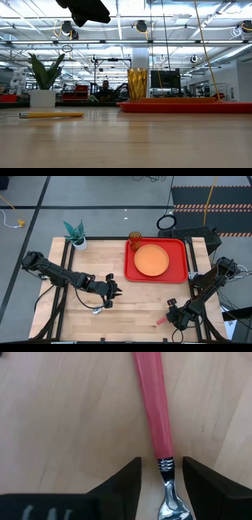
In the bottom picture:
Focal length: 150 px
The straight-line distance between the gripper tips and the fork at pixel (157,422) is 1.2 inches.
